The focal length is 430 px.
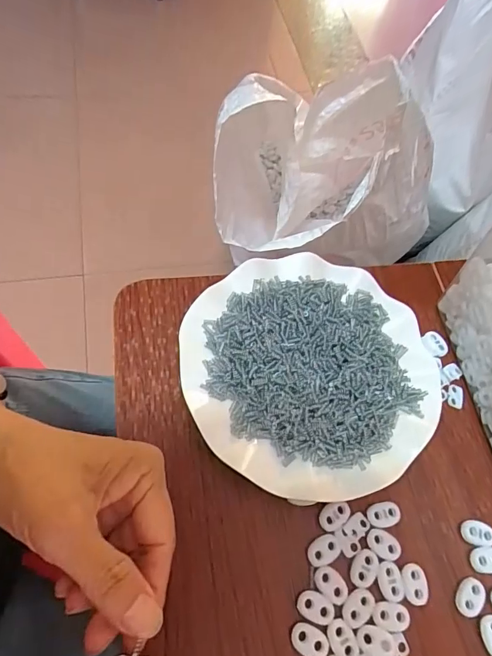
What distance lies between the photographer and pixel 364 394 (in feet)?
1.033

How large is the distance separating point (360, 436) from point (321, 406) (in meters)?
0.033

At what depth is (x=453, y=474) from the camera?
31.7cm

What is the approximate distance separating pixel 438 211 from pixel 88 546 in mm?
806

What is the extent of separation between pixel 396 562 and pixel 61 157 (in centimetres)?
144.7

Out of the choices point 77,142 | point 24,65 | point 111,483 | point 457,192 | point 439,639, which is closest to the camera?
point 111,483

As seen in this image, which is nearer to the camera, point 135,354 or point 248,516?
point 248,516

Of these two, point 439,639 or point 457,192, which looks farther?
point 457,192

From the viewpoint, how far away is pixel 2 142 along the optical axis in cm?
132.6

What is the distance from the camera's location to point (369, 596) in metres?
0.269

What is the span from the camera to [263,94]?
0.421 meters

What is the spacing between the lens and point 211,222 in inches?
51.33

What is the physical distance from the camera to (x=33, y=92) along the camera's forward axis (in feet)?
3.817

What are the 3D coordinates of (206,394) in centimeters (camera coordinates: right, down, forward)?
(-2.7, 4.6, 30.1)

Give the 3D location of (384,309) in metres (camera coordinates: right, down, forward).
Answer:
(0.112, -0.015, 0.350)

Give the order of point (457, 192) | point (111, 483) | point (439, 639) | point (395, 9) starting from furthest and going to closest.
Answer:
point (395, 9) → point (457, 192) → point (439, 639) → point (111, 483)

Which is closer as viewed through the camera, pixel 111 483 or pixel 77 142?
pixel 111 483

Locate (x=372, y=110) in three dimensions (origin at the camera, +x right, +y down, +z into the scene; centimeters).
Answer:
(16.3, -27.9, 55.8)

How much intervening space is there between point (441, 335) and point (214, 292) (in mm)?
193

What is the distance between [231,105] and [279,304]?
215 mm

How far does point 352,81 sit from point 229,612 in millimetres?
549

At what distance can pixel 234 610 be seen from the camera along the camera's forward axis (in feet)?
0.858

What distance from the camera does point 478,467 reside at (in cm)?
32.9
